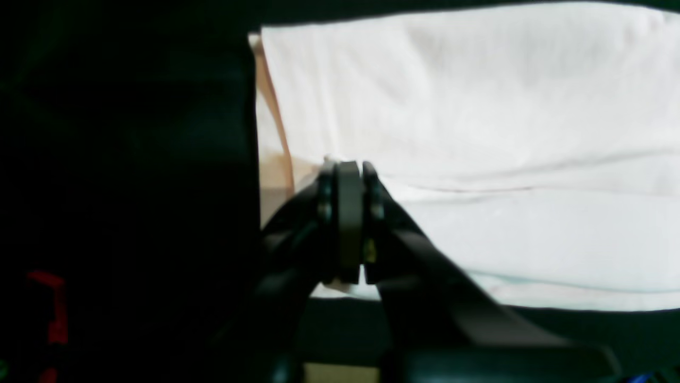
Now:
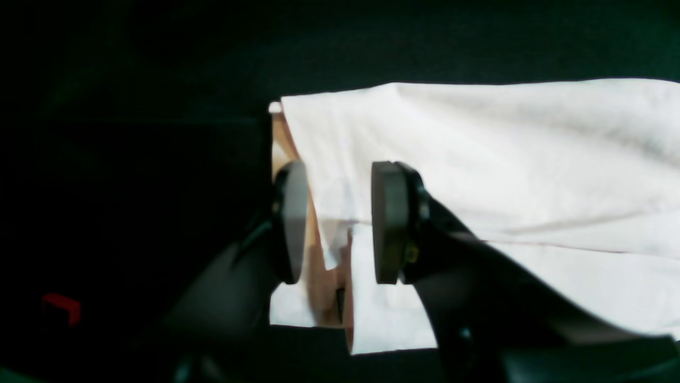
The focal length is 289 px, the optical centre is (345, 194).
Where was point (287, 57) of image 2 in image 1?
out of view
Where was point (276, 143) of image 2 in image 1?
[258, 82]
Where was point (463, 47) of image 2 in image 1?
out of view
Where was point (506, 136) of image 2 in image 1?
[503, 68]
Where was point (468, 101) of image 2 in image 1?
[463, 29]
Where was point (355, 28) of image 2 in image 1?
out of view
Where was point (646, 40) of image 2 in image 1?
out of view
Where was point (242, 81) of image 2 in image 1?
[218, 15]
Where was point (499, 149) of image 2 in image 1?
[495, 82]
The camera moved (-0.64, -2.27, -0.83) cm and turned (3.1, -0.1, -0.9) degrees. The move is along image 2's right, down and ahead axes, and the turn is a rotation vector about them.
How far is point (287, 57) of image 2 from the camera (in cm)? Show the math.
In image 1: out of view, so can't triangulate
Estimated depth: about 16.1 cm
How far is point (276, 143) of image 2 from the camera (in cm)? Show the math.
In image 1: (258, 82)
Lens distortion: small
With the camera's turn undone = (258, 82) rotated by (-3.1, 0.1, 0.9) degrees = (262, 98)
Parallax in y = 98 - 143 = -45 px
Pixels from centre = 98 - 194 = -96 px
Depth = (focal length * move down - pixels from centre * move ahead) / parallax = (289 * (-2.27) - (-96) * (-0.83)) / (-45) = (-656.03 - 79.68) / (-45) = -735.71 / (-45) = 16.3 cm
